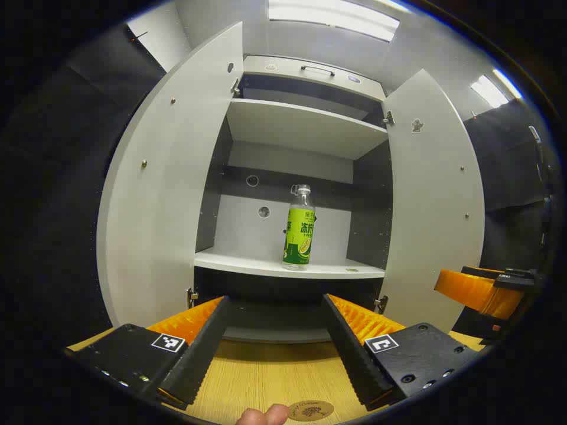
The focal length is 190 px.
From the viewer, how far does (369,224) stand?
545 millimetres

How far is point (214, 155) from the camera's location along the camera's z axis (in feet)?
1.44

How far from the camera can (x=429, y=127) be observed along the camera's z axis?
0.28 metres

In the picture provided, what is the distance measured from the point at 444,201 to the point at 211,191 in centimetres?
53.1

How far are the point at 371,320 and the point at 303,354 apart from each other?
0.52 m

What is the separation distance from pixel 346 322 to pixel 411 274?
1.045 ft

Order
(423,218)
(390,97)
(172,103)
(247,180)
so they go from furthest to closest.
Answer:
1. (247,180)
2. (390,97)
3. (423,218)
4. (172,103)

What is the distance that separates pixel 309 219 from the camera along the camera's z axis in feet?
1.31

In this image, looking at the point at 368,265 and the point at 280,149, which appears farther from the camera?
the point at 280,149

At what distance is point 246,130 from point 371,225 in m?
0.51

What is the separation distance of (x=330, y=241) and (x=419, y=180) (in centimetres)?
40.9

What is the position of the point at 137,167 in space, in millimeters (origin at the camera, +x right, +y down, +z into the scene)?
(-130, -47, 129)

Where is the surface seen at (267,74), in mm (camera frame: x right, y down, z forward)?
(-48, -470, 423)

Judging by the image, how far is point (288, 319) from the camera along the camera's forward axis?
468mm

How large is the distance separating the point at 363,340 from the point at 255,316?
1.563 feet

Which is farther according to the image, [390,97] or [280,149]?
[280,149]

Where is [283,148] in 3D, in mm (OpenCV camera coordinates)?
(-1, -263, 659)

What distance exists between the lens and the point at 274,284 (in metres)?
0.61

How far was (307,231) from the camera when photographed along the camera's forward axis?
1.301 feet

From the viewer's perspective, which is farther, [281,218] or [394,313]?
[281,218]

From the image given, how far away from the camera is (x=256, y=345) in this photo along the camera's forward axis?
0.45 metres

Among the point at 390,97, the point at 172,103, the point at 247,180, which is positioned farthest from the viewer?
the point at 247,180

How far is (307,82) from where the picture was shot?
1.466 ft
